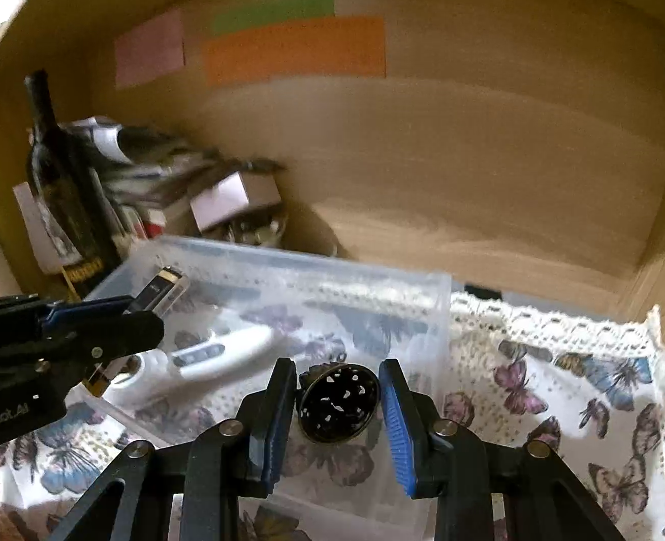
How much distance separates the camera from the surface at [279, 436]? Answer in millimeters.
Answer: Close to 78 millimeters.
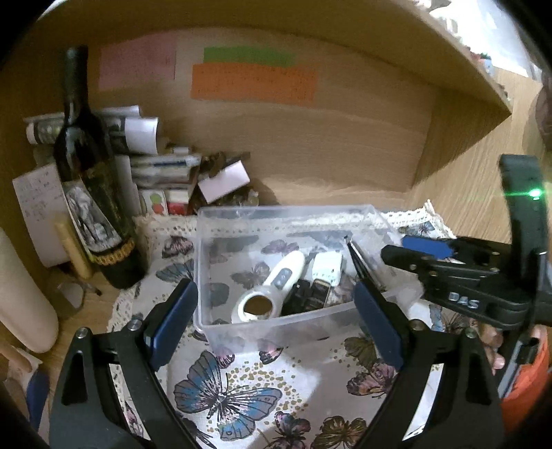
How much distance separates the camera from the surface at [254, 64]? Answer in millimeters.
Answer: Close to 264 millimeters.
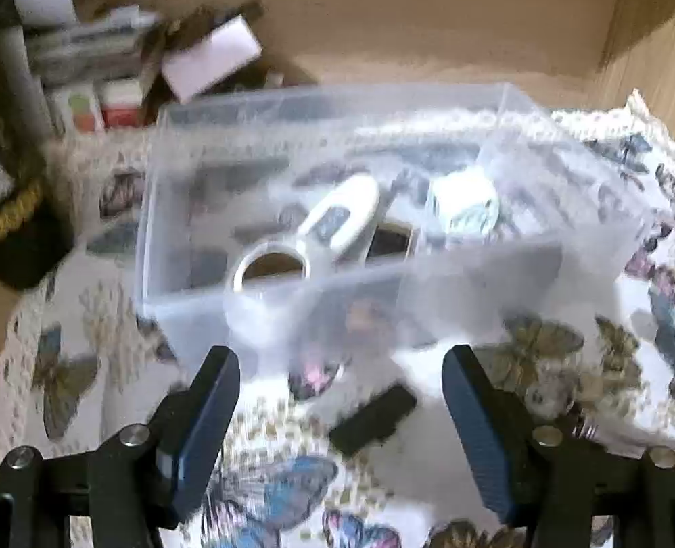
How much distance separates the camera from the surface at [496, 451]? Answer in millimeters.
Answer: Close to 74 millimeters.
